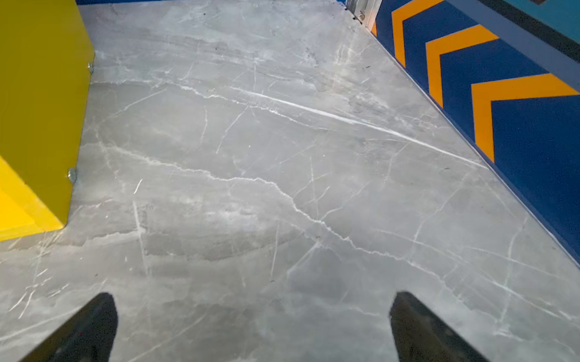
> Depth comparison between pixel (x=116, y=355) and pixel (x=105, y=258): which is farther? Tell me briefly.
Pixel (x=105, y=258) sits farther back.
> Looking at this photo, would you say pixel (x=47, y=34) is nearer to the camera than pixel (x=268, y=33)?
yes
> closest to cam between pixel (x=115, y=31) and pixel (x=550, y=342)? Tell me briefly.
Pixel (x=550, y=342) sits closer.
